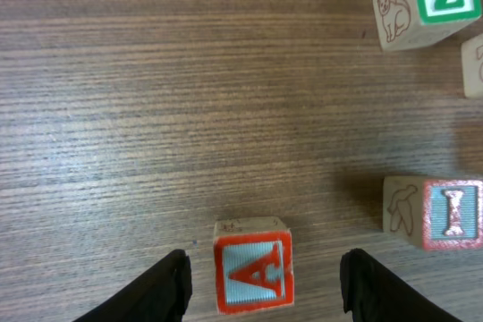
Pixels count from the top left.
To touch the cube near (434, 207), the robot must shift its gripper 2.7 inches to the right, 0.1 inches up and 1.2 inches forward.
